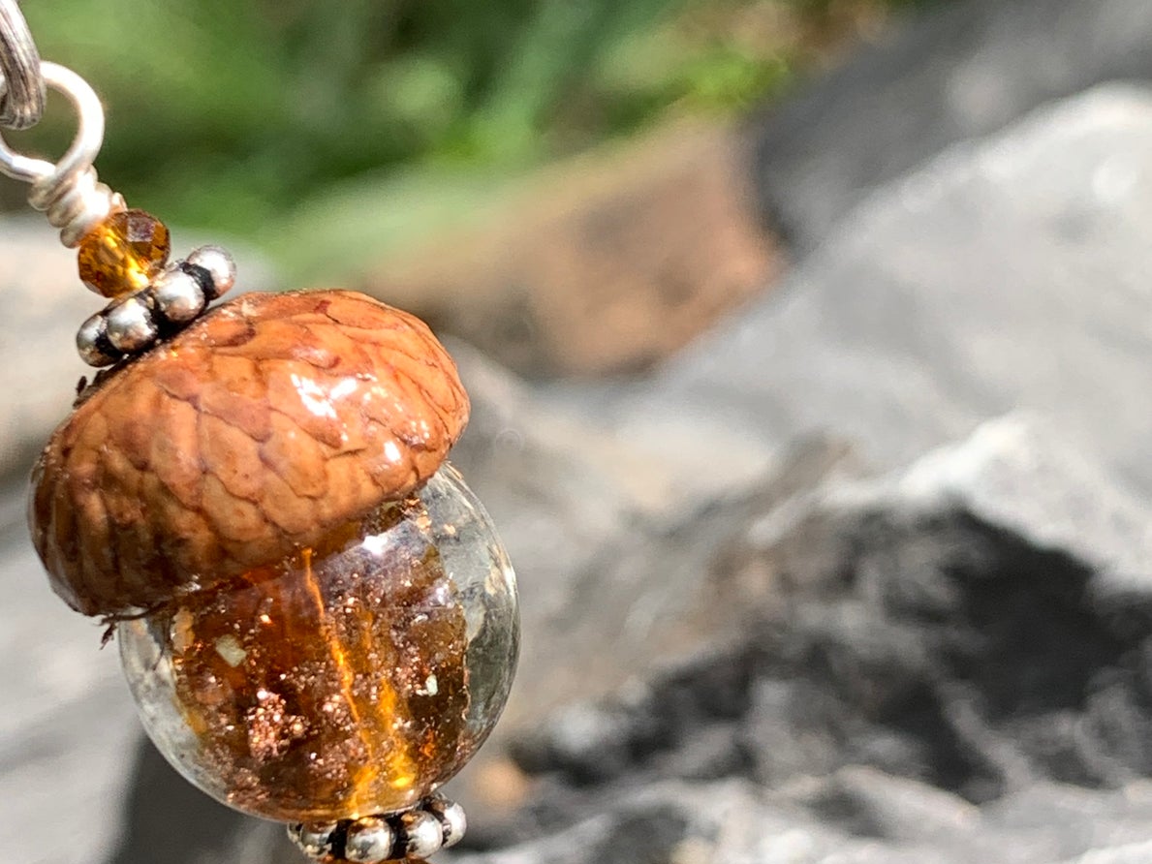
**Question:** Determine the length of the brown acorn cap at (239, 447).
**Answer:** I'd say 1.4cm.

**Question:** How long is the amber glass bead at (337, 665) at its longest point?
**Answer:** I make the amber glass bead at (337, 665) about 1.3cm.

